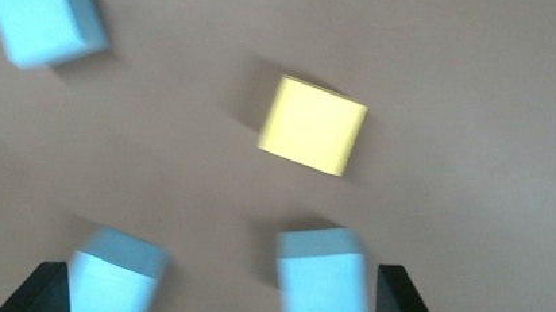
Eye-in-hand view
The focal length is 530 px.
Q: Do you disagree or agree: the gripper isn't to the right of the yellow cube located at (312, 124) in the wrist camera image.
A: agree
Q: In a 180-degree rotated copy of this photo, is the gripper to the right of the light blue cube located at (45, 12)?
A: no
Q: In the camera image, which way should you not move to go from the yellow cube located at (312, 124) toward the light blue cube located at (45, 12), left or right?
A: right
